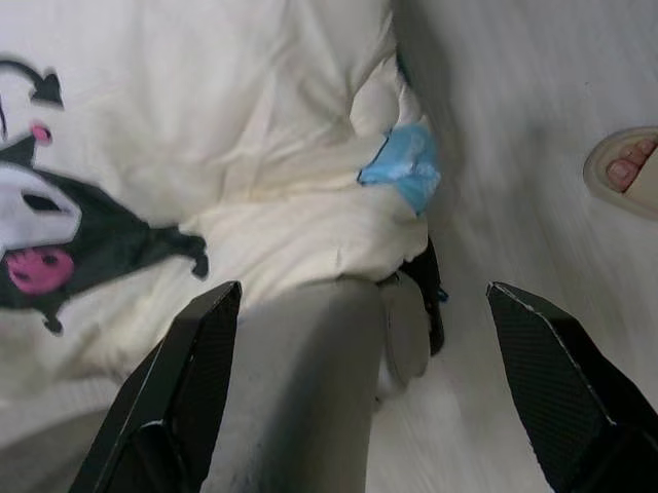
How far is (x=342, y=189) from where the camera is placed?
249mm

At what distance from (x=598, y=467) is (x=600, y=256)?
0.532 metres

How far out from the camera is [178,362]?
0.250ft

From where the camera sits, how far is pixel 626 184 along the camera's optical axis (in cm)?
50.0

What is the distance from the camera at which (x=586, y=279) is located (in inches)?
20.41

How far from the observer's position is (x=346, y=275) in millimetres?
227

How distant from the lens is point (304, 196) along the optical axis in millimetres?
255

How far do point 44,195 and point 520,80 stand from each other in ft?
1.757

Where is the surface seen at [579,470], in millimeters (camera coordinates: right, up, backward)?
(44, -41, -74)

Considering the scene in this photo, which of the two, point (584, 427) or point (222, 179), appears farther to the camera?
point (222, 179)

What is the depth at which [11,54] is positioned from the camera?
21.9 centimetres

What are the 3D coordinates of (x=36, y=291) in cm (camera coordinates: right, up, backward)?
(-21.9, -3.6, -30.8)

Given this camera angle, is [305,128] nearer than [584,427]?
No

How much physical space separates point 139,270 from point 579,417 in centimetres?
30.2

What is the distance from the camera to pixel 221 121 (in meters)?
0.221

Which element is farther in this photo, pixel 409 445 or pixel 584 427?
pixel 409 445

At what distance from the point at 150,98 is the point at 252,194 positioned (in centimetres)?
7.7
